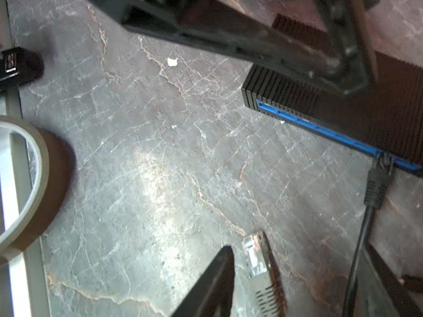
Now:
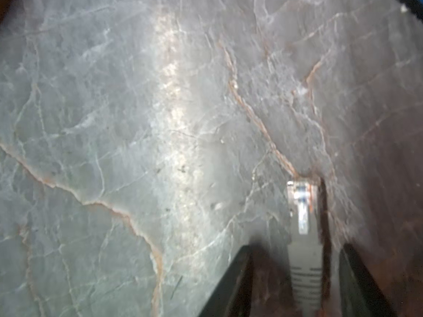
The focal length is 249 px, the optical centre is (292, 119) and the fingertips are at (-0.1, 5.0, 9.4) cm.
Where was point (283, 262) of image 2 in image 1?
[252, 295]
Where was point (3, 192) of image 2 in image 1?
[65, 315]
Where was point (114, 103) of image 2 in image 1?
[131, 230]
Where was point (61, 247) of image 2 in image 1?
out of view
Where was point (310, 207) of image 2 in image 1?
[256, 250]
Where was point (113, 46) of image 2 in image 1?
[126, 197]
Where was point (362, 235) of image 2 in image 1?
[297, 258]
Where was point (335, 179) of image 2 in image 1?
[271, 229]
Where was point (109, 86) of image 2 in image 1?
[127, 221]
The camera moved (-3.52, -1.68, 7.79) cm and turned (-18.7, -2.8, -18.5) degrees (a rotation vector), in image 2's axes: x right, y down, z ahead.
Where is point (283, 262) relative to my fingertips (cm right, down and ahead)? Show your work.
Match in image 1: (252, 295)
Lens distortion: small
Corrected for the turn = (252, 295) rotated by (18.7, 2.8, 18.5) degrees = (235, 177)
Shift in y = 177 - 262 = -85 px
Pixels from centre = 177 - 119 = 58 px
Depth = (focal length × move down - pixels from centre × move ahead) / shift = (249 × (-1.68) - 58 × 7.79) / (-85) = (-418.32 - 451.82) / (-85) = -870.14 / (-85) = 10.2 cm
Right of the camera ≈ -0.4 cm
Down from the camera ≈ 5.5 cm
Offset = (right, down, depth) - fingertips = (-0.4, 5.5, 10.2) - (-0.1, 5.0, 9.4) = (-0.3, 0.5, 0.8) cm
If I closed now, would that point be between the fingertips? yes
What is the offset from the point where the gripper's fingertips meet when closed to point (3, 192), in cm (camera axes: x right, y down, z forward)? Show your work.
Match in image 1: (65, 315)
Lens distortion: small
Corrected for the turn = (65, 315) rotated by (18.7, 2.8, 18.5) degrees = (83, 141)
Shift in x = 83 - 3 = 80 px
Pixels from centre = 83 - 292 = -209 px
Depth = (focal length × move right - pixels from centre × move ahead) / shift = (249 × (-3.52) - (-209) × 7.79) / 80 = (-876.48 - (-1628.11)) / 80 = 751.63 / 80 = 9.4 cm
Right of the camera ≈ -11.0 cm
Down from the camera ≈ 2.6 cm
Offset = (right, down, depth) - fingertips = (-11.0, 2.6, 9.4) - (-0.1, 5.0, 9.4) = (-10.9, -2.4, 0.0) cm
If I closed now, would that point be between the fingertips? no
